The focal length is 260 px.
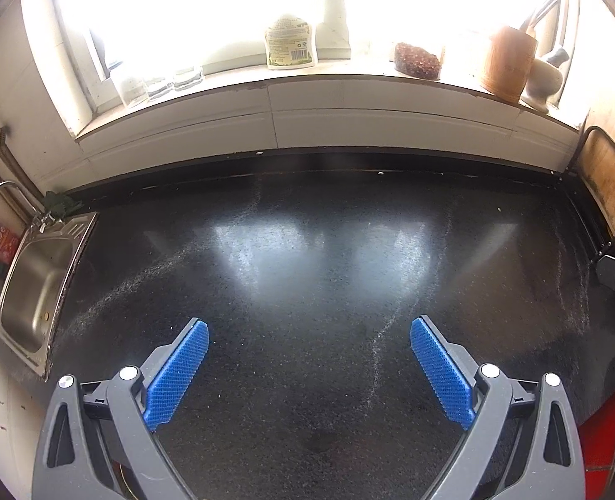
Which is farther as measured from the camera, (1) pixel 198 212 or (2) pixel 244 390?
(1) pixel 198 212

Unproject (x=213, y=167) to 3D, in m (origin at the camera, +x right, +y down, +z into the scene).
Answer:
(-0.174, -0.153, 0.434)

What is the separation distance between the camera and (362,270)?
1.081 feet

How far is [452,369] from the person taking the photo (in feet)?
0.236

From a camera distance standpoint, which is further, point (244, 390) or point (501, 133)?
point (501, 133)

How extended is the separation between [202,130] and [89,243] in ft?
1.124

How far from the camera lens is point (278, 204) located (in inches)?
15.86

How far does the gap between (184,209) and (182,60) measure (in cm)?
28.2

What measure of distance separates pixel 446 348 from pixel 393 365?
207 mm

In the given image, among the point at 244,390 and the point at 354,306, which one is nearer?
the point at 244,390

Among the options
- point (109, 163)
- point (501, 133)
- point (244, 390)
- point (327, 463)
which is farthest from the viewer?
point (109, 163)

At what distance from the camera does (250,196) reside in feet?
1.370

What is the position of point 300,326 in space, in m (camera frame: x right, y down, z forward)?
(-0.008, 0.090, 0.296)

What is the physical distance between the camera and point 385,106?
346 millimetres

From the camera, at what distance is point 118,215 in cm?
43.0

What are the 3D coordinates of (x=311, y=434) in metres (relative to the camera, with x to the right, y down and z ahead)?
(0.005, 0.199, 0.226)

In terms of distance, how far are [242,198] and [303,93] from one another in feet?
0.654

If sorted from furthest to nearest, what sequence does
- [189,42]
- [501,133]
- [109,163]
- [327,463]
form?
[109,163] → [501,133] → [189,42] → [327,463]

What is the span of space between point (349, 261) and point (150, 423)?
305 mm

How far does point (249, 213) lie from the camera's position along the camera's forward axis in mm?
396

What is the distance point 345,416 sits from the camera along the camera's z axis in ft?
0.769

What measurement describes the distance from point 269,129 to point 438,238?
0.321 meters

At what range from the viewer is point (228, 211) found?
1.323 ft
